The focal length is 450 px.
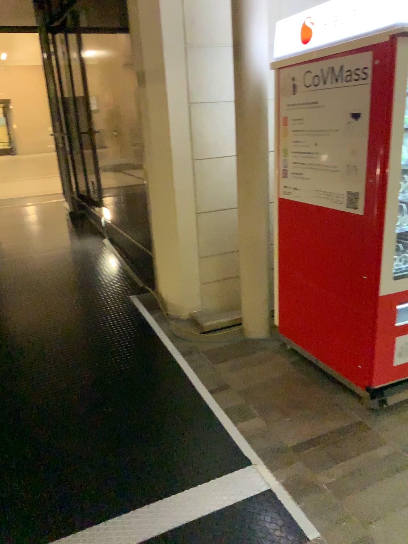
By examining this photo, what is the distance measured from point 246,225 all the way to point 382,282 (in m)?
1.09

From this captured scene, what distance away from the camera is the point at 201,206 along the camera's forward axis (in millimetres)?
3504

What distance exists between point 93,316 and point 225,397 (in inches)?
52.9

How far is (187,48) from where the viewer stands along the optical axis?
3.14m

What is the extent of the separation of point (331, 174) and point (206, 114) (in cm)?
131

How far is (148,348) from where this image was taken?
9.96 ft

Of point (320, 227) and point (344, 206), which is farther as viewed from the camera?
point (320, 227)

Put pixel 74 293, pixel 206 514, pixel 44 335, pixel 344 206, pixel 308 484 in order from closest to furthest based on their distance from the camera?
pixel 206 514 < pixel 308 484 < pixel 344 206 < pixel 44 335 < pixel 74 293

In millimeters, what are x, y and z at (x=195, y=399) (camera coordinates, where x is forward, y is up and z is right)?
(2492, -737, -42)

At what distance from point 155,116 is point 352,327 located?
1992mm

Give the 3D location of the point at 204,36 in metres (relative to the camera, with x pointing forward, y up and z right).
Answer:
(3.16, 1.61, 0.01)

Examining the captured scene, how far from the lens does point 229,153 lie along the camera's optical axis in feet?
11.4

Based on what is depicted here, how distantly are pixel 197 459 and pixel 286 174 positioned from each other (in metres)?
1.70

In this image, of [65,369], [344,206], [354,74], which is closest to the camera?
[354,74]

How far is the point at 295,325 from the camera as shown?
2977 millimetres

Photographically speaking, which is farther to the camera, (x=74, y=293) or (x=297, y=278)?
(x=74, y=293)

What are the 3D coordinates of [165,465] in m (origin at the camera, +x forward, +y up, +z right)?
(2.05, -0.91, -0.17)

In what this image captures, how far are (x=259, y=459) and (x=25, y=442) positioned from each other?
1.15 meters

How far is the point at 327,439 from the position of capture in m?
2.22

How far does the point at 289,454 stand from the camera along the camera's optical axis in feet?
6.99

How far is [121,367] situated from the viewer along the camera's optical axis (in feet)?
9.25

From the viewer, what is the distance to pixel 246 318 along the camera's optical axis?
328 centimetres

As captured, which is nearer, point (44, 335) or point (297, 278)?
point (297, 278)
